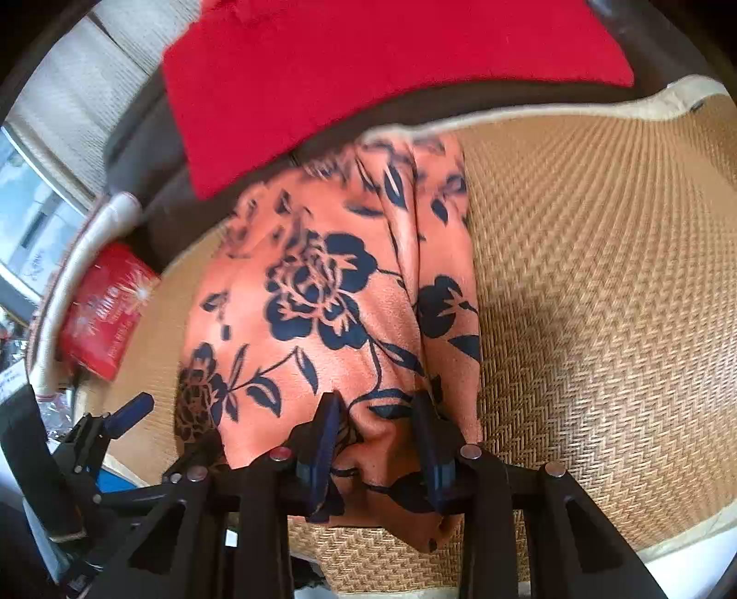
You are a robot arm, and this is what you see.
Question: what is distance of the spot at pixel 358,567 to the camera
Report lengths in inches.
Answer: Estimated at 5.0 in.

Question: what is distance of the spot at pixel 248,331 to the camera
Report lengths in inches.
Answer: Estimated at 6.1 in.

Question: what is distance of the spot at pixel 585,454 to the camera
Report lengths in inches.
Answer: Estimated at 4.1 in.

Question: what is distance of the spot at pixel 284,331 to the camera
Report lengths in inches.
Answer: Estimated at 5.6 in.

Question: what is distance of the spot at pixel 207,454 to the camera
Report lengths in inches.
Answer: Estimated at 5.3 in.

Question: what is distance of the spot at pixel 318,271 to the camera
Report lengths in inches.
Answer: Estimated at 5.8 in.

